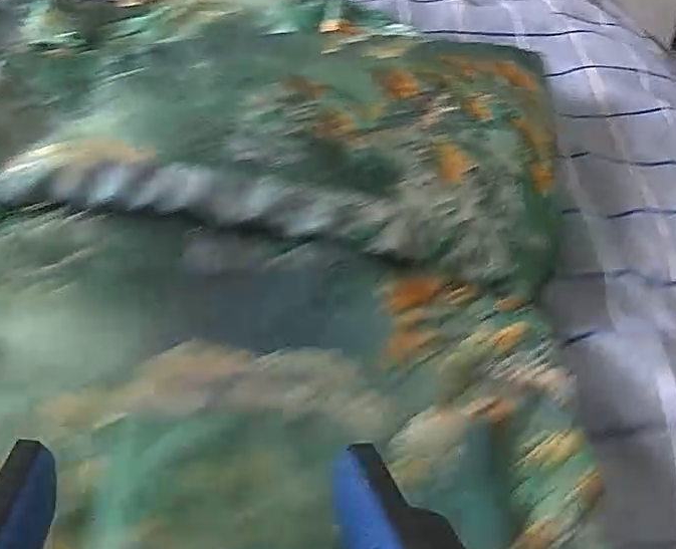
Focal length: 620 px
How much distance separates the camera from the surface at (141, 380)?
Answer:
The estimated depth of the surface at (141, 380) from the camera is 207 mm.
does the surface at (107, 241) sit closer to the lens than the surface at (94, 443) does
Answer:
No
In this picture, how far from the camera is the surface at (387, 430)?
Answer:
The camera is separated from the surface at (387, 430) by 202 mm.
